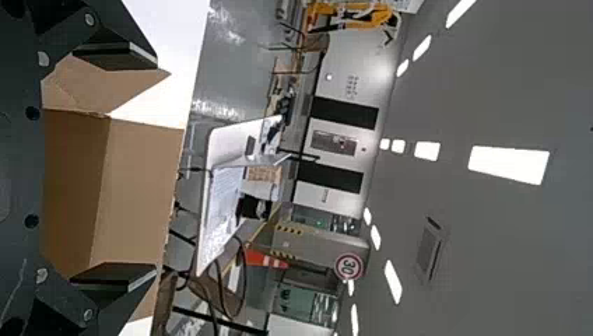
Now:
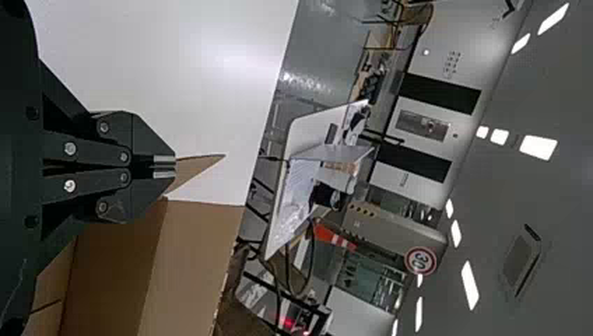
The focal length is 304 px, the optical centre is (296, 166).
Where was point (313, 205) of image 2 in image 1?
[241, 218]
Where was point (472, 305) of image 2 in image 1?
[397, 299]
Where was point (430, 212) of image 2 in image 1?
[351, 222]
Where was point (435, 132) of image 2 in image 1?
[346, 148]
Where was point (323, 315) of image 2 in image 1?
[263, 332]
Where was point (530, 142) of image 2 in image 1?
[422, 147]
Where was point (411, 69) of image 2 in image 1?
[318, 92]
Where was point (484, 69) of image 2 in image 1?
[378, 90]
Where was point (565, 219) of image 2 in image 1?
[454, 206]
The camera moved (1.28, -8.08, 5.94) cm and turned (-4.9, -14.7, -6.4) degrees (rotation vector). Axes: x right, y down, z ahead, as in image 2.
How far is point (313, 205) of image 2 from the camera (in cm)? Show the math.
Same point in image 1: (241, 218)
Lens distortion: small
With the camera's turn undone = (241, 218) rotated by (4.9, 14.7, 6.4) degrees = (316, 189)
Parallax in y = 189 − 205 = -16 px
Pixels from centre = 189 − 166 = 23 px
Depth = (focal length × move down − pixels from centre × move ahead) / parallax = (304 × (-8.08) − 23 × 5.94) / (-16) = (-2456.32 − 136.62) / (-16) = -2592.94 / (-16) = 162.1 cm
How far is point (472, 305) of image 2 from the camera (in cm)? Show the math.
Same point in image 1: (397, 299)
Lens distortion: small
With the camera's turn undone = (397, 299) rotated by (4.9, 14.7, 6.4) degrees = (471, 299)
Parallax in y = 299 − 305 = -6 px, too small to triangulate
Depth by eye ≈ 448.1 cm
